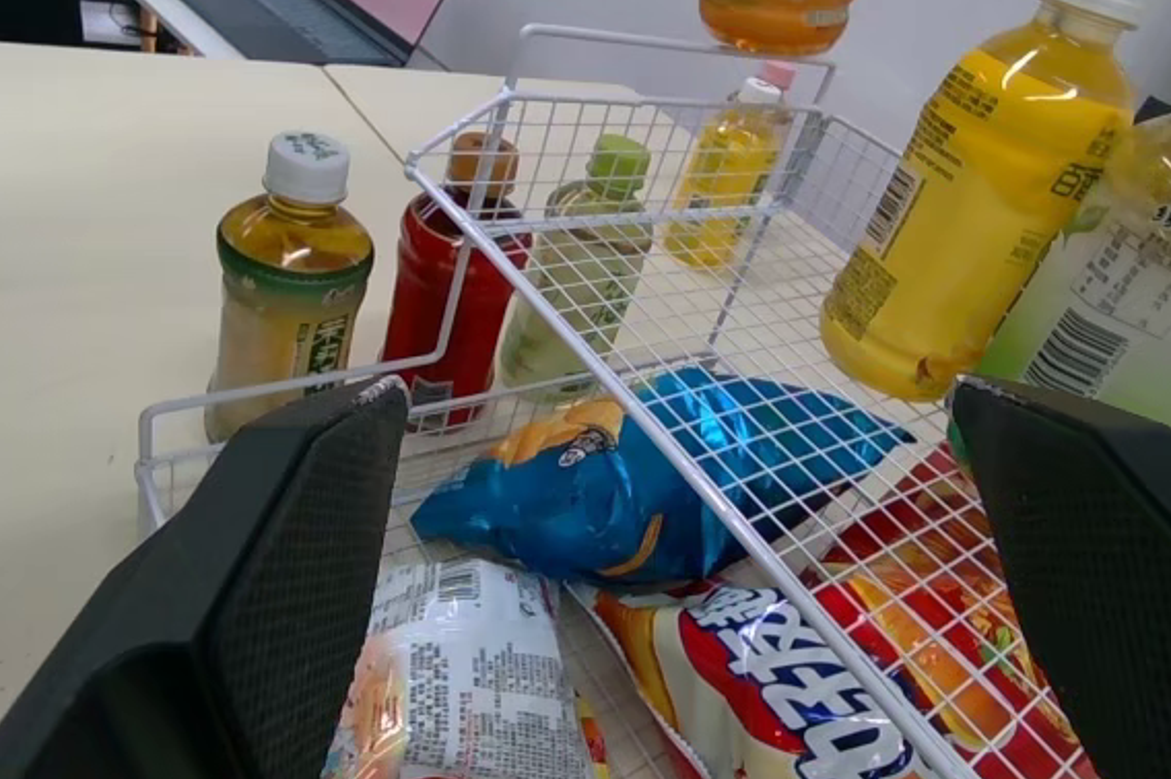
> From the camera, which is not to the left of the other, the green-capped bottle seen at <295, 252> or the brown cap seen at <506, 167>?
The brown cap
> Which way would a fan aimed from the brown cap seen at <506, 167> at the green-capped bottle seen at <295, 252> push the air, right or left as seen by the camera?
Left
